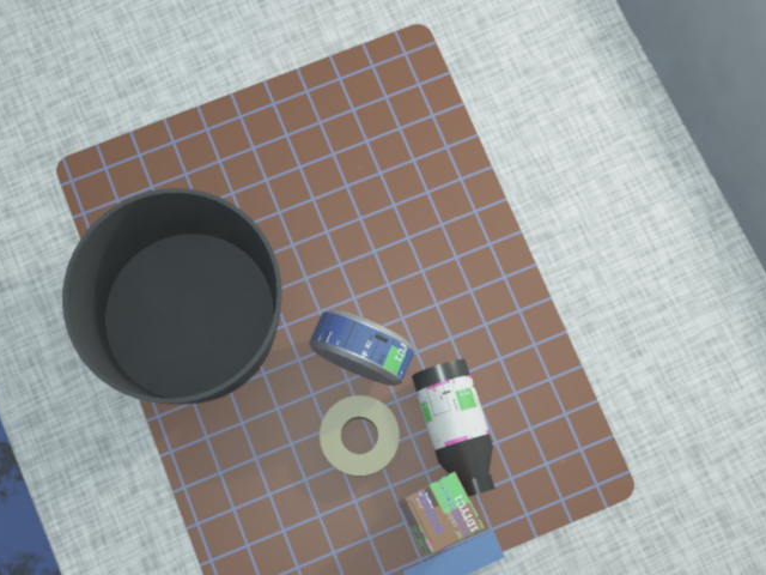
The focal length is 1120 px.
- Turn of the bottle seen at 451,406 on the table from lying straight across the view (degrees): 73 degrees
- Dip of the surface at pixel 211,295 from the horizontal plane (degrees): 0 degrees
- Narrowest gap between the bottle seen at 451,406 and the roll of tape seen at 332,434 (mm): 23 mm
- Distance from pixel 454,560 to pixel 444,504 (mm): 145 mm
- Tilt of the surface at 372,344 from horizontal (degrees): 13 degrees
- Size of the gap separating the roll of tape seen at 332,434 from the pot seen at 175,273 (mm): 69 mm
